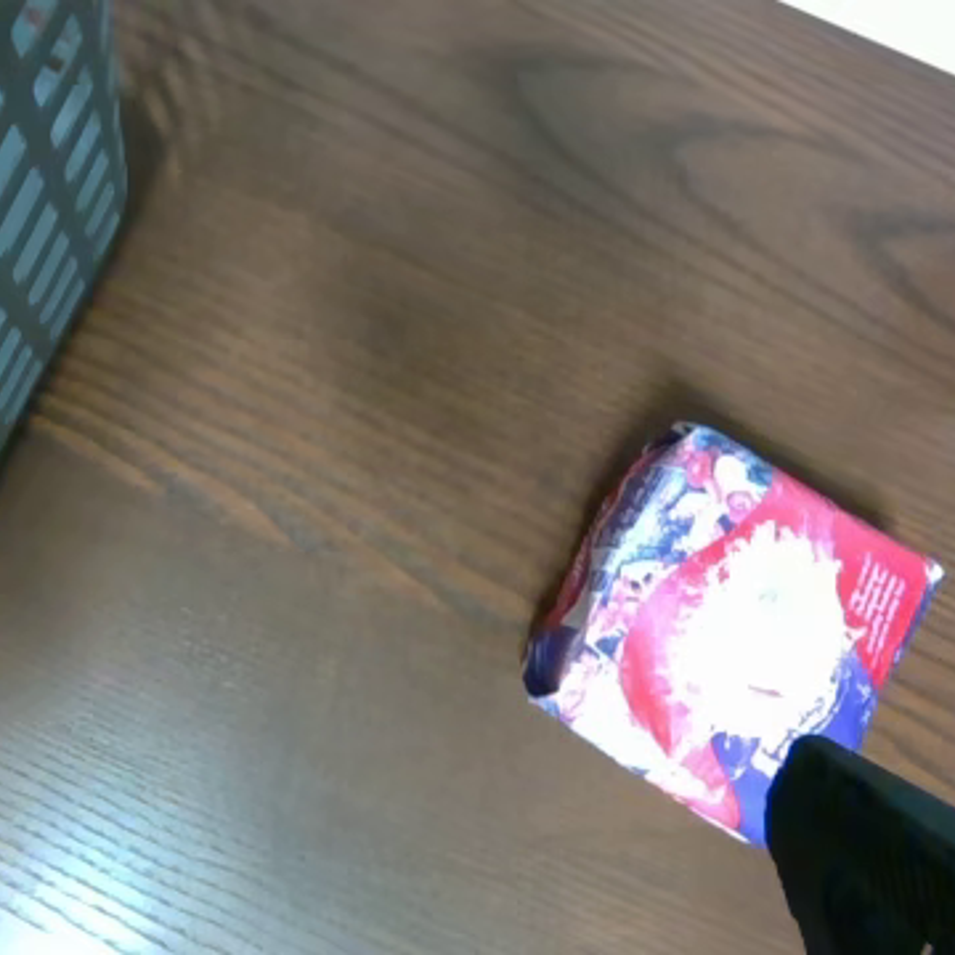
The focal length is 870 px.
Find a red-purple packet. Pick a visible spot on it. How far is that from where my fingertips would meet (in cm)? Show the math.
Where the fingertips would meet: at (344, 784), depth ~ 9.5 cm
Red-purple packet: at (714, 648), depth ~ 32.1 cm
Ahead = object depth - fingertip depth = 32.1 - 9.5 = 22.6 cm
Right of the fingertips ~ 13.6 cm
Down from the fingertips ~ 2.9 cm
Straight-line distance = sqrt(ahead**2 + right**2 + down**2) = sqrt(22.6**2 + 13.6**2 + 2.9**2) = 26.5 cm
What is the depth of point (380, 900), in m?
0.36
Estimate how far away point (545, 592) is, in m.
0.38
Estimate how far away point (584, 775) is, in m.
0.37
